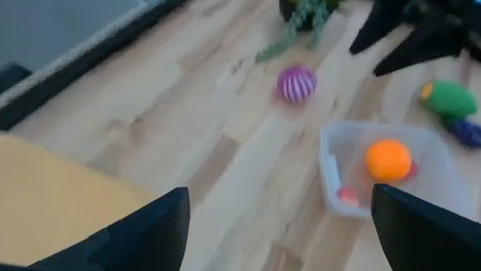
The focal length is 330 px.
Locate the ball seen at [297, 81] in 3D relative to the camera. Output x, y, z in mm, where the axes are x right, y down, z forward.
66, -83, 449
